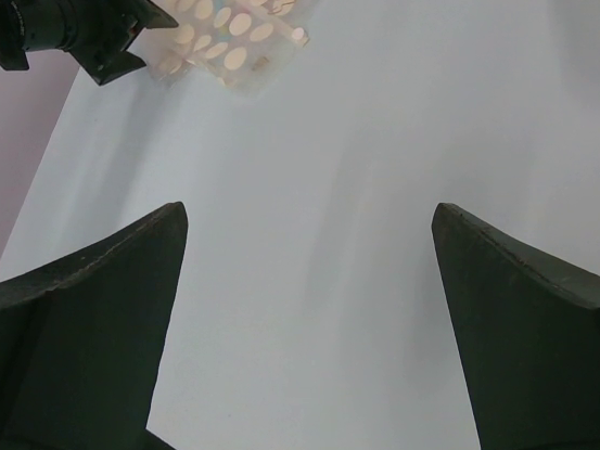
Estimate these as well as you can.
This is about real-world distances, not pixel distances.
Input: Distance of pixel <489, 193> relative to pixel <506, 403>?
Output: I get 260 mm.
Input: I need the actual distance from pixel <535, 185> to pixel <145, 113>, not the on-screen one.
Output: Best guess: 461 mm.
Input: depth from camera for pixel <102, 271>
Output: Around 93 mm.
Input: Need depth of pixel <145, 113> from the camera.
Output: 561 mm or so.
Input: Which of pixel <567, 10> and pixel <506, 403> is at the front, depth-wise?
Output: Looks like pixel <506, 403>.
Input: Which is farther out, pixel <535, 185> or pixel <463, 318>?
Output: I think pixel <535, 185>.
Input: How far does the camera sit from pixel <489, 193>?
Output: Around 331 mm.
